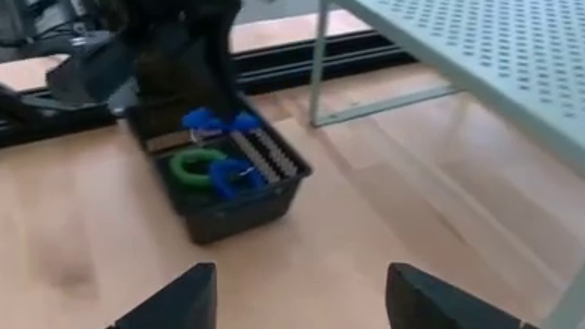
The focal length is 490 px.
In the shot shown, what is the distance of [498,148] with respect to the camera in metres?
0.516

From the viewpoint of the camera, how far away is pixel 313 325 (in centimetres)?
33.4

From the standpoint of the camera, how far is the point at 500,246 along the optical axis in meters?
0.407

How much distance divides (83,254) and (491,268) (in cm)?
32.3

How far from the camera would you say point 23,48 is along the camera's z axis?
2.195m

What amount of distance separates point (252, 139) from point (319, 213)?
9.5 centimetres

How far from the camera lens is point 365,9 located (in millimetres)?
392

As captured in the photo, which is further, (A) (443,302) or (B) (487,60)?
(B) (487,60)

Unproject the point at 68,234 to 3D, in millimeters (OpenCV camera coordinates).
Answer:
(-185, 57, 386)

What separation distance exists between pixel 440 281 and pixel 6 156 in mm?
479

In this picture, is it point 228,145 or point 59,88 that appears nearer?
point 59,88

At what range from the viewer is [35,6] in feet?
8.068

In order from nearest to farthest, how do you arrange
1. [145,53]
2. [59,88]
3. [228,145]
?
[59,88] < [145,53] < [228,145]

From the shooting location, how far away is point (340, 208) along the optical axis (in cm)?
43.1

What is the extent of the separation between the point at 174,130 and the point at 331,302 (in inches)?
9.27

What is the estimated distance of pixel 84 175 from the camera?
1.459 feet

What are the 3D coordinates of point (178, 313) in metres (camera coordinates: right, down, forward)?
(-0.018, 0.024, 0.075)

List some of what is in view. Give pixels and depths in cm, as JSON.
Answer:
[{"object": "green clip", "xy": [193, 168], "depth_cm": 45.1}]
